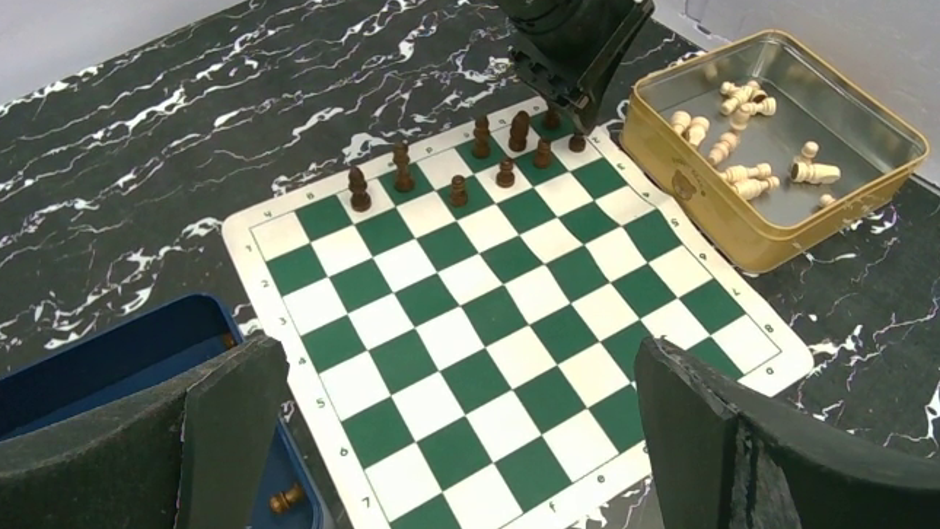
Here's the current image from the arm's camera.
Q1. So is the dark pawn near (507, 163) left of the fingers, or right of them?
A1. right

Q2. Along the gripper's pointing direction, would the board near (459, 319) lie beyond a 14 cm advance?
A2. yes

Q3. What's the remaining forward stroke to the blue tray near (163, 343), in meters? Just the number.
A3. 0.157

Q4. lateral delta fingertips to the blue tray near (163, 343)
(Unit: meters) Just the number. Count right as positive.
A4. -0.209

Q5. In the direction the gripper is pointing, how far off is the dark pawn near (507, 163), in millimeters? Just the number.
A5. 322

